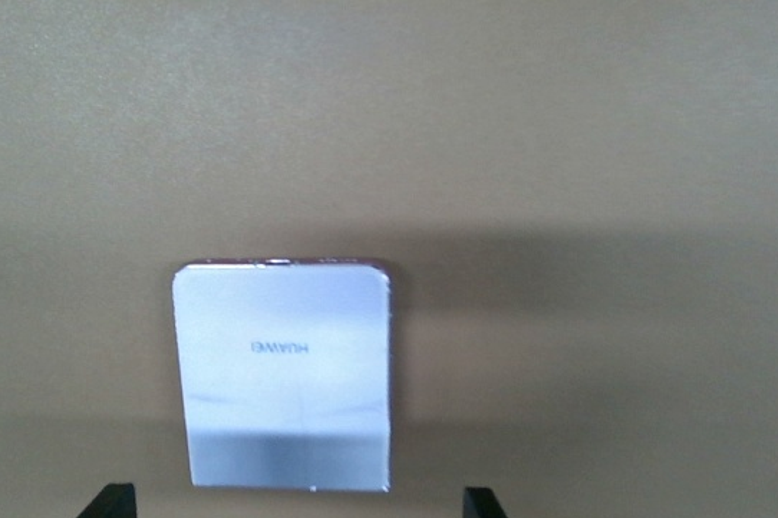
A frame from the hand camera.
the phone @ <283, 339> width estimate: 7 cm
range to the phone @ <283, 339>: 19 cm
